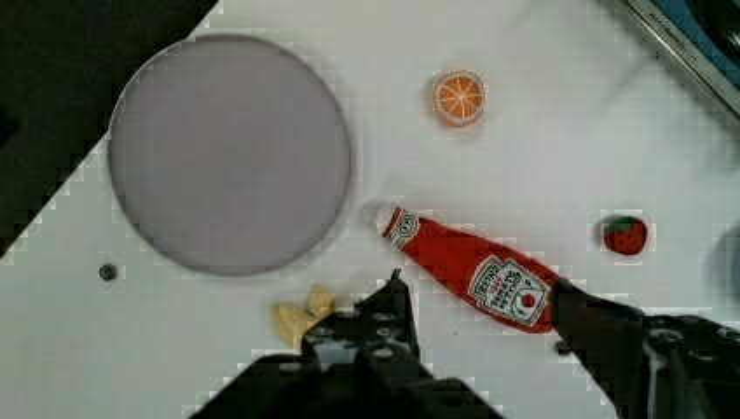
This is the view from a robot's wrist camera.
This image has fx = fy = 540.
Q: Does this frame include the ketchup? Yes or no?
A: Yes
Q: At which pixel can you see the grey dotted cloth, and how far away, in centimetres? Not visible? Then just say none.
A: none
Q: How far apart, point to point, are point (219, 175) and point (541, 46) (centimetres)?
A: 35.1
